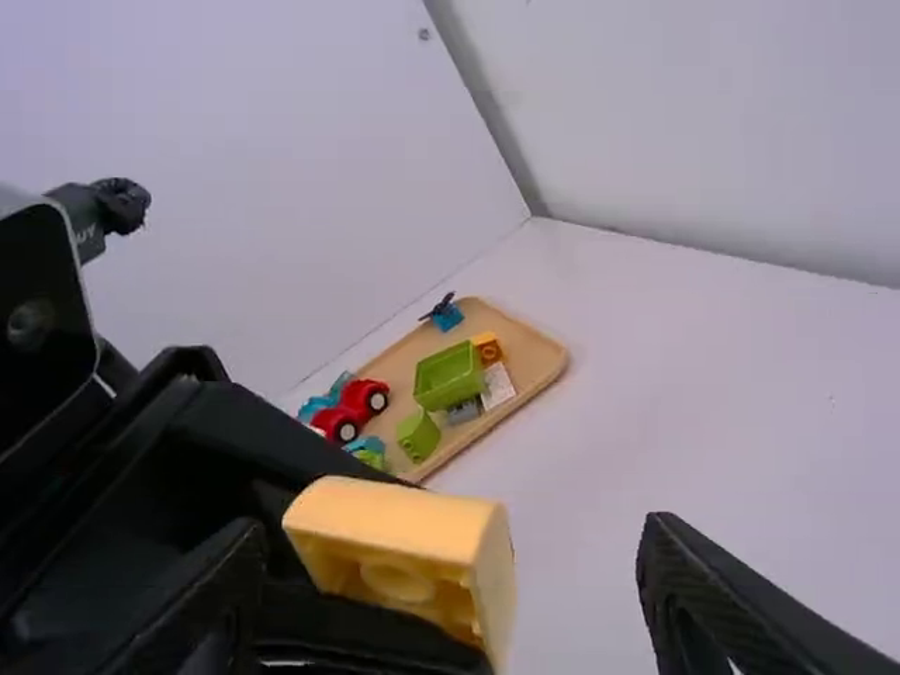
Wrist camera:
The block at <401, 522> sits 1.4 cm from the gripper's fingertips.
